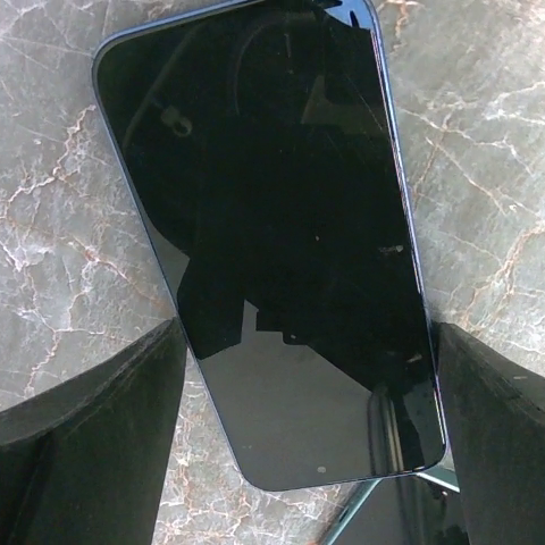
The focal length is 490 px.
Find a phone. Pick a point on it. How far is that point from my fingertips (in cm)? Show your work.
Where the fingertips would meet: at (317, 335), depth: about 14.9 cm
Phone: at (244, 93), depth: about 12.0 cm
Ahead = object depth - fingertip depth = 12.0 - 14.9 = -2.9 cm
Right of the fingertips: about -1.8 cm
Down from the fingertips: about -6.3 cm
Total distance = sqrt(ahead^2 + right^2 + down^2) = sqrt((-2.9)^2 + (-1.8)^2 + (-6.3)^2) = 7.2 cm
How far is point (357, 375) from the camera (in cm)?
15.2
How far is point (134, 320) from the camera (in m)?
0.156
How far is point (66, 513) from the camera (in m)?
0.074
